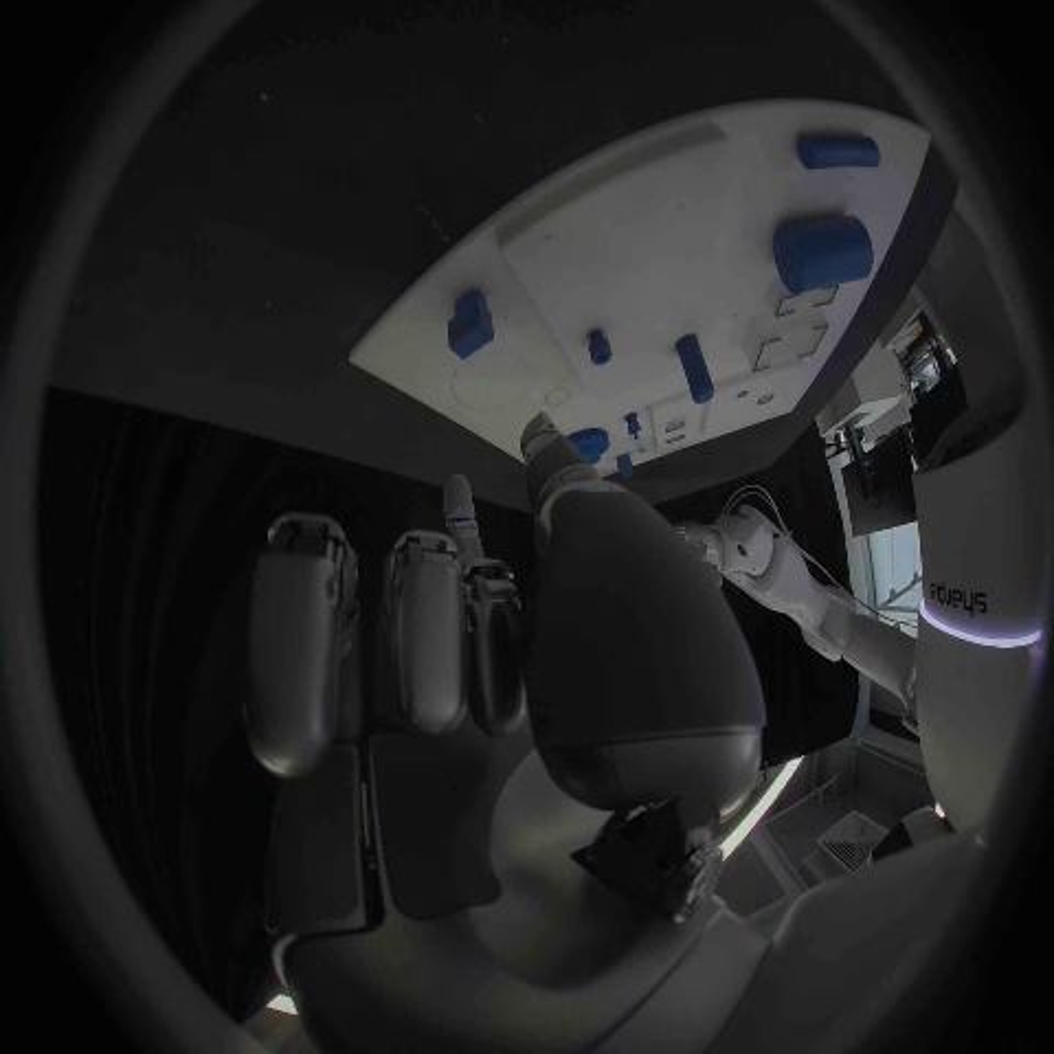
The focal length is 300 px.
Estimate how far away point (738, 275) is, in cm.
13.5
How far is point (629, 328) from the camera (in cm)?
16.3
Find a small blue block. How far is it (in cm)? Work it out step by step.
Location: (471, 328)
Endpoints: (471, 290), (471, 354)
Size in pixels = 354 - 290 = 64 px
True size: about 2.9 cm
Distance = focal length * true size / size in pixels = 300 * 2.9 / 64 = 13.6 cm
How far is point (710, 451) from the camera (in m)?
0.441
